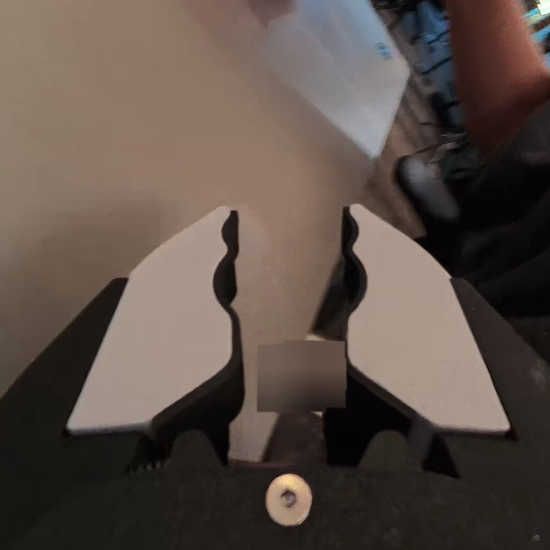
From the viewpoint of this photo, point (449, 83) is 402.7 cm away.
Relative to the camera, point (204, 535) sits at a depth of 5.0 cm.
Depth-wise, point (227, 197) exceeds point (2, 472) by 16.8 cm.
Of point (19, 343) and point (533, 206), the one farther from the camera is point (533, 206).
